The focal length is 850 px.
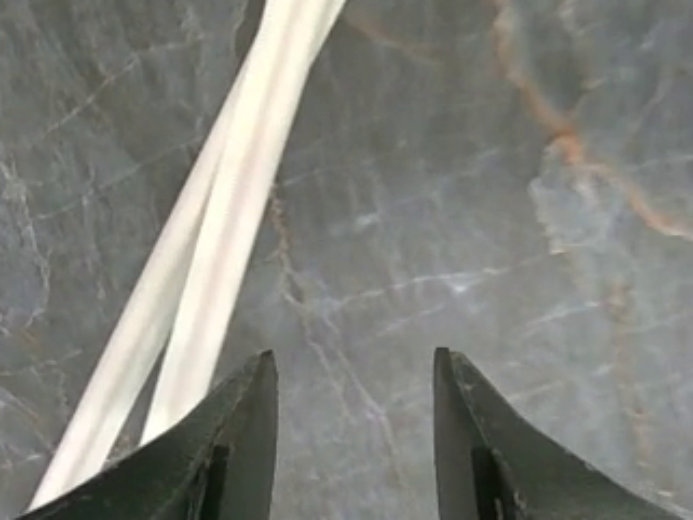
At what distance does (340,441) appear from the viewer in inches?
8.42

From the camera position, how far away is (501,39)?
0.18 m

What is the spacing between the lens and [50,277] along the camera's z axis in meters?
0.20

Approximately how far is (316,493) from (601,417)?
75 millimetres

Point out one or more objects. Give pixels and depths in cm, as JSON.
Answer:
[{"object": "white stick", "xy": [255, 111], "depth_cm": 17.8}]

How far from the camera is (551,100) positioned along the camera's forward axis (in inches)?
7.10

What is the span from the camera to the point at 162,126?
18.4 centimetres

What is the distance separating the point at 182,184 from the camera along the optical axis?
7.42 inches

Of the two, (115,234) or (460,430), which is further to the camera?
(115,234)

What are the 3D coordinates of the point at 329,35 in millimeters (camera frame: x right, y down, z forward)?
(-4, -47, 176)

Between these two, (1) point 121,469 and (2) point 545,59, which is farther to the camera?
(2) point 545,59

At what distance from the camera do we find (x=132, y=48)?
17.7 centimetres

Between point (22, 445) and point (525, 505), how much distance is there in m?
0.17

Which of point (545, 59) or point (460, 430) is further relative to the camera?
point (545, 59)

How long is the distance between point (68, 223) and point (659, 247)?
13.5 cm

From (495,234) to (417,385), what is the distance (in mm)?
43

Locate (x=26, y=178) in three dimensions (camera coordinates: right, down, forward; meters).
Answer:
(-0.071, -0.018, 0.188)

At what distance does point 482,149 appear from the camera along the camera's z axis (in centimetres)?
18.5
